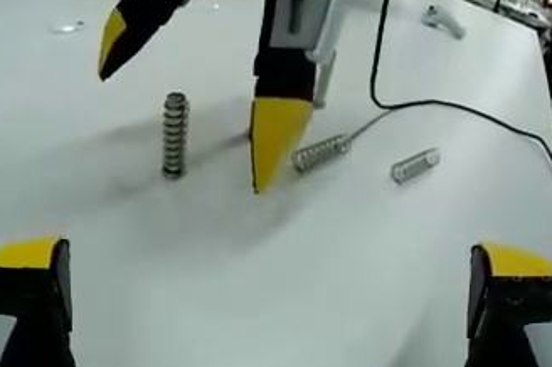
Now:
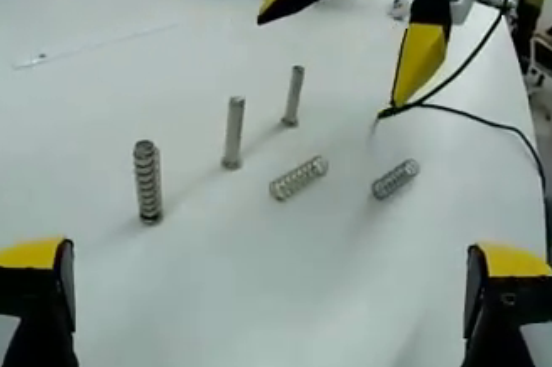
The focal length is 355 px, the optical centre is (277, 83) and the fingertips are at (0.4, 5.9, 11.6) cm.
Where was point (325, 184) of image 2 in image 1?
[345, 163]
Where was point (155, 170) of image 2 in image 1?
[184, 124]
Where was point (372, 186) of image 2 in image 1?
[392, 168]
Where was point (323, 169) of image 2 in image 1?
[345, 147]
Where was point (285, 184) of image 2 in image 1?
[307, 155]
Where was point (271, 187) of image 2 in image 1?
[293, 157]
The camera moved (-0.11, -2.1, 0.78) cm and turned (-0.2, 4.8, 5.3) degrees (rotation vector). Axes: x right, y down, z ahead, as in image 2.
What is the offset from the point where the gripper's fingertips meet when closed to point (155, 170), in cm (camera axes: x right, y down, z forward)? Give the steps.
Match in image 1: (184, 124)
Lens distortion: too large to triangulate
Depth ≈ 19.3 cm
Right of the camera ≈ -7.0 cm
Down from the camera ≈ 5.1 cm
Offset = (right, down, depth) - fingertips = (-7.0, 5.1, 19.3) - (0.4, 5.9, 11.6) = (-7.4, -0.8, 7.7) cm
Would the fingertips close on that exact spot? no
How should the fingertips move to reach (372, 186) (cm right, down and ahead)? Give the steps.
Match in image 1: (392, 168)
Lens distortion: small
Without the rotation = (392, 168) rotated by (0.2, -4.8, -5.3) degrees = (367, 155)
Shift in y = 155 - 186 = -31 px
Pixels from centre = 155 - 83 = 72 px
Depth = (focal length * move down - pixels from centre * move ahead) / shift = (355 * (-2.1) - 72 * 0.78) / (-31) = (-745.5 - 56.16) / (-31) = -801.66 / (-31) = 25.9 cm
Right of the camera ≈ 7.4 cm
Down from the camera ≈ 7.9 cm
Offset = (right, down, depth) - fingertips = (7.4, 7.9, 25.9) - (0.4, 5.9, 11.6) = (7.0, 2.0, 14.3) cm
Would the fingertips close on that exact spot? no
